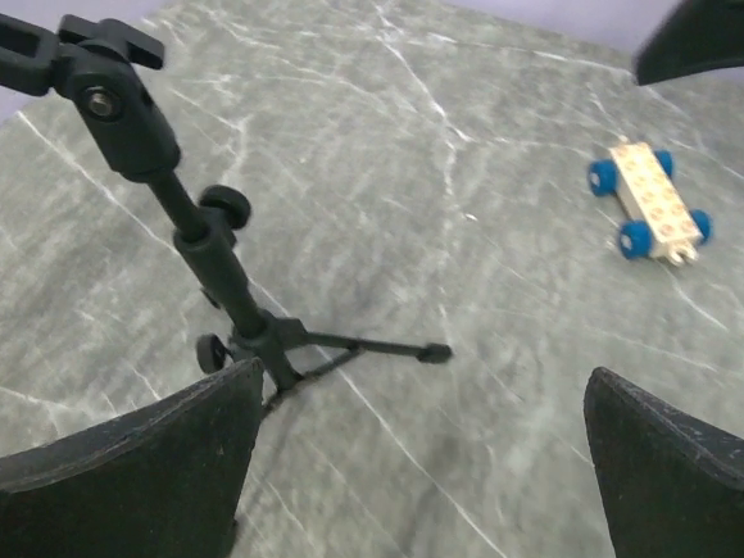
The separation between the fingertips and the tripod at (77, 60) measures 12.7 centimetres.
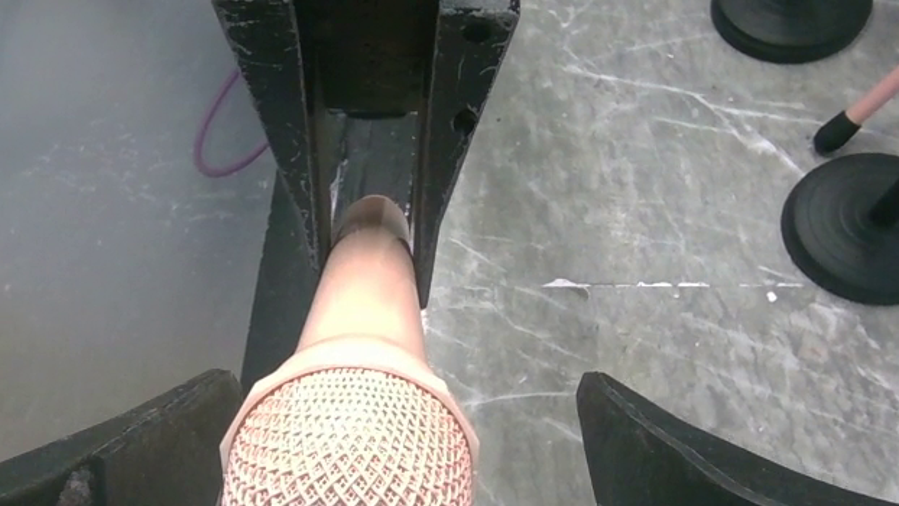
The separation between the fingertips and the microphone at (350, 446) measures 5.1 centimetres.
